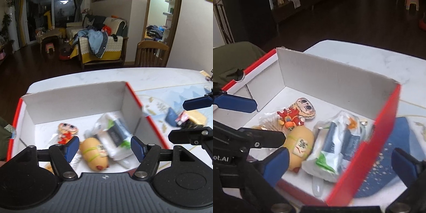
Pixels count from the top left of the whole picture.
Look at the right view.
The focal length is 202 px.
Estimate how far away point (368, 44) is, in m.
2.047
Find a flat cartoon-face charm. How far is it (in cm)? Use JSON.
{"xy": [306, 108], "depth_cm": 39.0}
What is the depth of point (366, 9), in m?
2.851
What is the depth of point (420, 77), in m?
0.482
